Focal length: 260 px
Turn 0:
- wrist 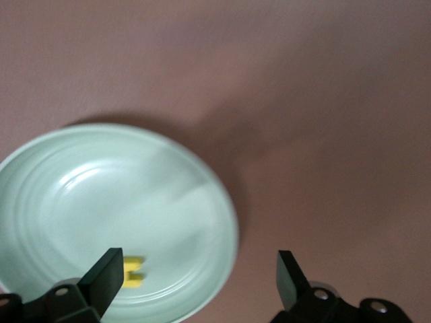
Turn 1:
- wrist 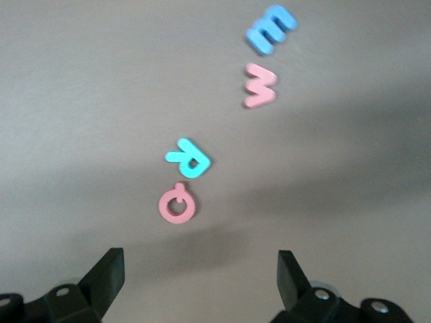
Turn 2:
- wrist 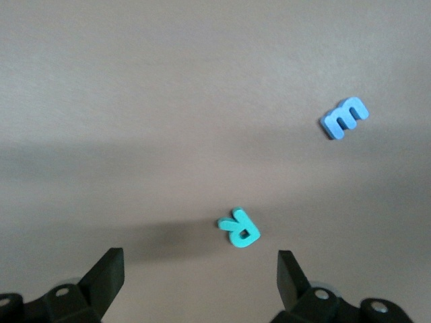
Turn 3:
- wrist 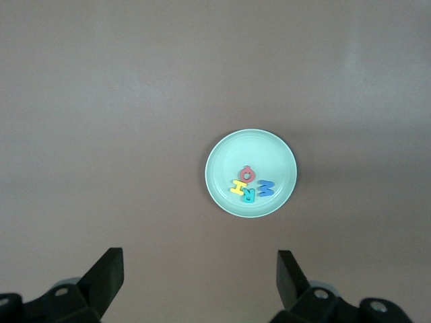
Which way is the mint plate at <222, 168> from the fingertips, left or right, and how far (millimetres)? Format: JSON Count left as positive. {"left_mm": -21}
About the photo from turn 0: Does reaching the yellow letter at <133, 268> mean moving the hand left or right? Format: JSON {"result": "left"}
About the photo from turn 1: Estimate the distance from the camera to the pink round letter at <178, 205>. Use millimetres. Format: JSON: {"result_mm": 244}
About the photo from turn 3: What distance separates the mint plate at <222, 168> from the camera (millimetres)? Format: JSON {"result_mm": 592}
